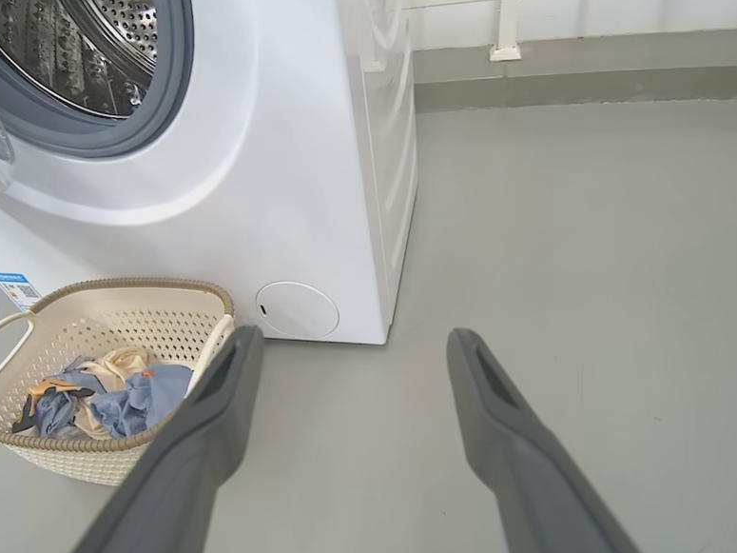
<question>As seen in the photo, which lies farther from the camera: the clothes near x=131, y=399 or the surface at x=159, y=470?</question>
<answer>the clothes near x=131, y=399</answer>
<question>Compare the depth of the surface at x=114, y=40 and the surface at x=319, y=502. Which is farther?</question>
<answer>the surface at x=114, y=40</answer>
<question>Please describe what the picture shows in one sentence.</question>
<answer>Two grey gripper fingers extend over a grey floor in front of a white front-loading washing machine, beside which stands a cream basket containing blue and beige clothes.</answer>
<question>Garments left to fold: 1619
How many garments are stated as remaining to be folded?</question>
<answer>1619 garments</answer>
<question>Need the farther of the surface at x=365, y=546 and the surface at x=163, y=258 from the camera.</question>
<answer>the surface at x=163, y=258</answer>
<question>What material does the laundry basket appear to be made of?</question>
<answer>Woven-look plastic</answer>
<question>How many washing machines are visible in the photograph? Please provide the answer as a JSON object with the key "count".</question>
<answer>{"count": 1}</answer>
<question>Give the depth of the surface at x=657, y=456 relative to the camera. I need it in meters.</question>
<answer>0.482 m</answer>
